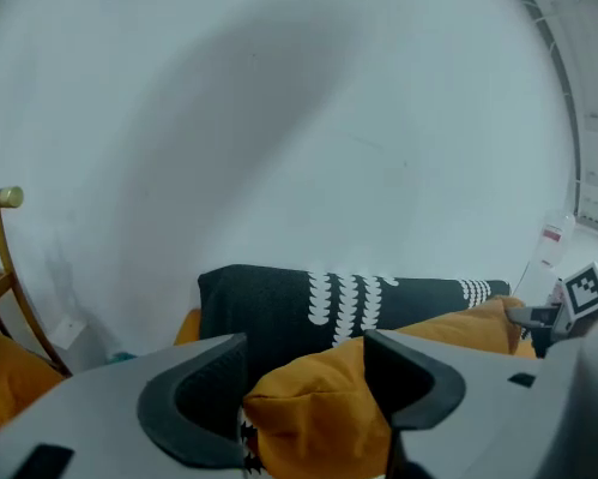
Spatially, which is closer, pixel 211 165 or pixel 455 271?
pixel 211 165

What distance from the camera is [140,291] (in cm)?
30.7

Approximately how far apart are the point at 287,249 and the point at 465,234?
0.578 meters

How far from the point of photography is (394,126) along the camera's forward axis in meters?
0.311

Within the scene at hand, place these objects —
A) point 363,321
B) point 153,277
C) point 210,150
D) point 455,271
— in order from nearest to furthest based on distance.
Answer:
point 210,150, point 153,277, point 363,321, point 455,271

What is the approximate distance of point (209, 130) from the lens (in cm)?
25.4

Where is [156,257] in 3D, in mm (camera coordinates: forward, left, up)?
(297, 272, -33)

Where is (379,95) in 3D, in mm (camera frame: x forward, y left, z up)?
(282, -153, 282)

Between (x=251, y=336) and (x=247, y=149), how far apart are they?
0.325 metres

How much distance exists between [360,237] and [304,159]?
19.8 centimetres

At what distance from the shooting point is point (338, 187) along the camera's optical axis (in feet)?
1.097

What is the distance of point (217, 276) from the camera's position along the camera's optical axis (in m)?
0.314

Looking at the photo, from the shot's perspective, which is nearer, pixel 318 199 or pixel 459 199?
pixel 318 199

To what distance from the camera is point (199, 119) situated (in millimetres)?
244

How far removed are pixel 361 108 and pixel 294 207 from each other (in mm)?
227

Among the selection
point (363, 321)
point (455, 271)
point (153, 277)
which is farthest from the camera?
point (455, 271)

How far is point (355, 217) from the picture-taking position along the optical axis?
14.30 inches

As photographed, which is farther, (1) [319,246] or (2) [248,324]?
(1) [319,246]

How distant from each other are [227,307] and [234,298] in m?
0.021

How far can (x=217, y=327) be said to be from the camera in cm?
27.6

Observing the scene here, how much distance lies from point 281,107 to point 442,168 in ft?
1.325

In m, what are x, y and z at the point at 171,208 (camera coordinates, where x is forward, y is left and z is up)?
(0.280, 0.220, 0.055)

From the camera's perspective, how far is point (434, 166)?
359mm
